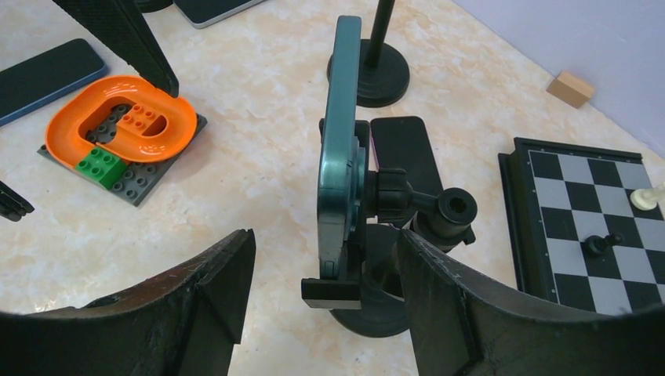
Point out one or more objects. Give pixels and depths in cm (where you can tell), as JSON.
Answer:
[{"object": "black phone stand", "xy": [393, 196], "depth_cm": 17.2}, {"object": "dark teal phone", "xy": [341, 149]}]

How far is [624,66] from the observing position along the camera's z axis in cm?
43.3

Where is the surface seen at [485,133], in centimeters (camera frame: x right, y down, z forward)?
(20.0, -7.5, 44.3)

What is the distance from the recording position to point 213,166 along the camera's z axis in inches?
15.14

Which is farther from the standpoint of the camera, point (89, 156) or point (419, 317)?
point (89, 156)

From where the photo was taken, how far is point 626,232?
355 millimetres

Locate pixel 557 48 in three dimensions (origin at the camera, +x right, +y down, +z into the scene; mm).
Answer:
(321, -204, 480)

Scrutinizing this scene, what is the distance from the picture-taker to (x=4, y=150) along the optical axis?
0.369 meters

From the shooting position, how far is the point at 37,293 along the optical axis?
1.022ft

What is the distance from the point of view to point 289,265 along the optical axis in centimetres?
34.5

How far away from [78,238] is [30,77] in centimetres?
22.4

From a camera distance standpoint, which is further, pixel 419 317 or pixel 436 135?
pixel 436 135

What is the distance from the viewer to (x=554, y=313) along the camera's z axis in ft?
0.201

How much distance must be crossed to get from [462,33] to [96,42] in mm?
526

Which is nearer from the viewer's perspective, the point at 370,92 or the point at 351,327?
the point at 351,327

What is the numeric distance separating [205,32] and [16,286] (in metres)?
0.370

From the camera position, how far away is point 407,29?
51.7cm

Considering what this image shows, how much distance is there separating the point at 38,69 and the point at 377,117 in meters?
0.421
